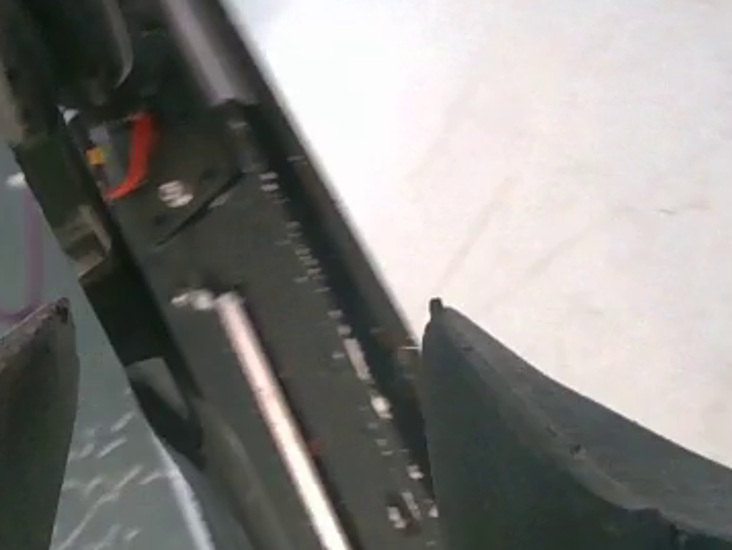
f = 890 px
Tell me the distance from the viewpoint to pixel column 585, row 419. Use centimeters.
10 centimeters

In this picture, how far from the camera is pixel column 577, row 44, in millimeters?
353 millimeters

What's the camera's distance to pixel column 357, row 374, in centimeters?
40 centimeters

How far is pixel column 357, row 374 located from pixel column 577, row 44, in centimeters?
16 centimeters

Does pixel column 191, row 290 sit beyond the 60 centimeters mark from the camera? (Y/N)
N

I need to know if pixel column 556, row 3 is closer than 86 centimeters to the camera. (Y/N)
Y

